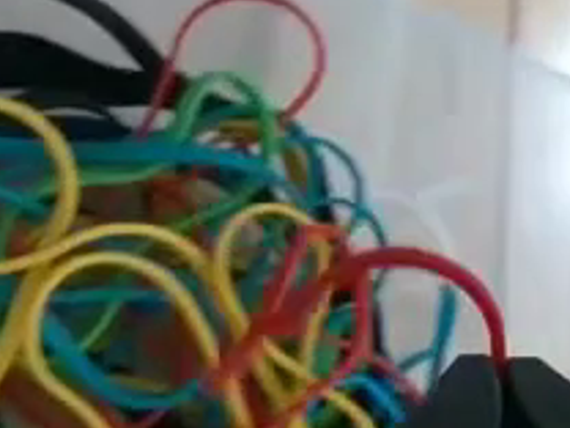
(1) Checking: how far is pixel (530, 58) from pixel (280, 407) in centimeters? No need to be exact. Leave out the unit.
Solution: 19
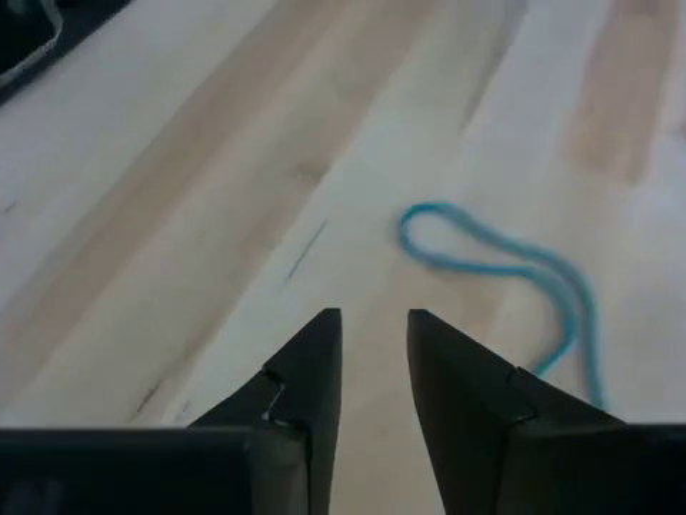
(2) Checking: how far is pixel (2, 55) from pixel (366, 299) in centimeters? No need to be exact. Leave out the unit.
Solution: 18
